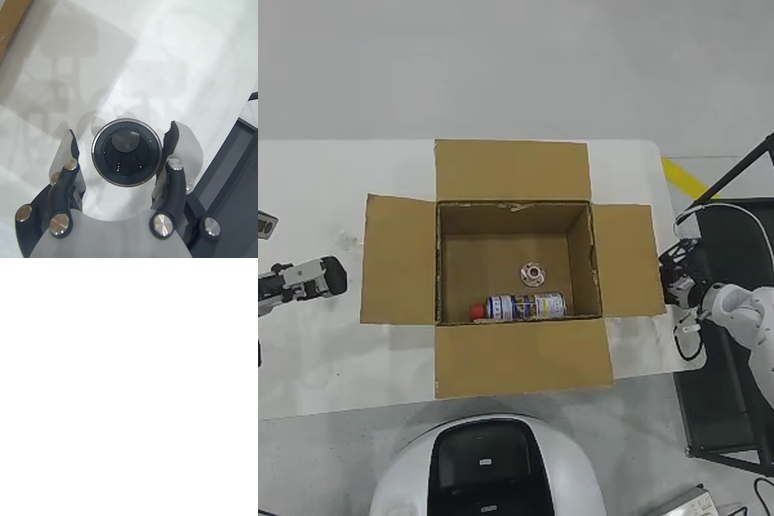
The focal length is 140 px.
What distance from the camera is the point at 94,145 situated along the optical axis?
0.321 ft

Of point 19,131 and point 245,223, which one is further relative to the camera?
point 245,223

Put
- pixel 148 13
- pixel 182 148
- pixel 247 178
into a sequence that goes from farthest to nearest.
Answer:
pixel 247 178 → pixel 148 13 → pixel 182 148

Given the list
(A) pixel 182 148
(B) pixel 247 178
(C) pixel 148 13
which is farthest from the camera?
(B) pixel 247 178

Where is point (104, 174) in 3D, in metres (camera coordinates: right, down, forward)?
(-0.018, 0.033, 0.098)

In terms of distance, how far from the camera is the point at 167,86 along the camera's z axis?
0.528 ft

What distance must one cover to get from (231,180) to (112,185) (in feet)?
1.276

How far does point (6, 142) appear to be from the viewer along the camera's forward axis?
0.166 m

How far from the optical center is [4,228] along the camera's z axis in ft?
1.317

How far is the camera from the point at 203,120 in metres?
0.165

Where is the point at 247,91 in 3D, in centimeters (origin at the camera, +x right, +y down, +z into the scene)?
(13.8, -4.3, 16.2)

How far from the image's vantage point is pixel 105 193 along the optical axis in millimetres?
174

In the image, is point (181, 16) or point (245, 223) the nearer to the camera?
point (181, 16)

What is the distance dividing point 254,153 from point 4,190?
55.6cm

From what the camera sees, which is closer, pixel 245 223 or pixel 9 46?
pixel 9 46

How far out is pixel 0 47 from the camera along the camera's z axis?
0.143 metres

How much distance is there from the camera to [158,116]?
164 mm

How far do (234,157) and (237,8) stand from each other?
31.32 inches

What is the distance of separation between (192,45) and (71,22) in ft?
0.469

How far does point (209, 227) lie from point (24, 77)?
225 millimetres

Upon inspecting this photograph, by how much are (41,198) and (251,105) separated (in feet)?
3.432

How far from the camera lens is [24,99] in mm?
161

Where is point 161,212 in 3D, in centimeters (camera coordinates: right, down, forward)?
(1.4, 3.8, 6.2)
